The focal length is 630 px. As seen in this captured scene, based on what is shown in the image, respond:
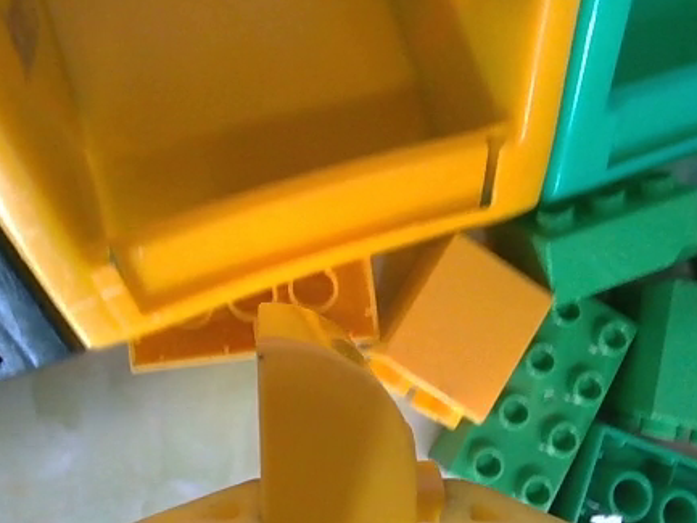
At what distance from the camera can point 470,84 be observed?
0.163 m

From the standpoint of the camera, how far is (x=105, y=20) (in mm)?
182

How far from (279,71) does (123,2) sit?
0.160 ft

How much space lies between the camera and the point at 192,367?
18.1cm

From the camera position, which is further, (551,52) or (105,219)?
(105,219)

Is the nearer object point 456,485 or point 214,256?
point 456,485

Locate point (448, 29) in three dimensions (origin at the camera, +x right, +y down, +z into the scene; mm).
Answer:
(26, -60, 165)

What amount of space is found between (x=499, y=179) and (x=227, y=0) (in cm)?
9.8

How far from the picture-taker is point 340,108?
0.191 metres

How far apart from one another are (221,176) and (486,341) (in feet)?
0.290

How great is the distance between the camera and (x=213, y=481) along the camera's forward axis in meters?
0.179

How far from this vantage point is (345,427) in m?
0.074

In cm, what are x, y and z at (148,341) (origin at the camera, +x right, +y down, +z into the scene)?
(-5.0, 2.0, 15.7)

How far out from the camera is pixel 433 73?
18.2 centimetres

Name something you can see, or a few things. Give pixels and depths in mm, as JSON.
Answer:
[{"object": "orange-yellow container", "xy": [232, 86], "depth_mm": 187}, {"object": "curved yellow-orange lego", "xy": [329, 456], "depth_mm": 73}]

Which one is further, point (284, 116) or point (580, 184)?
point (284, 116)

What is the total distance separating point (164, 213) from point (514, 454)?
119 mm

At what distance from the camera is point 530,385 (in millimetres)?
174
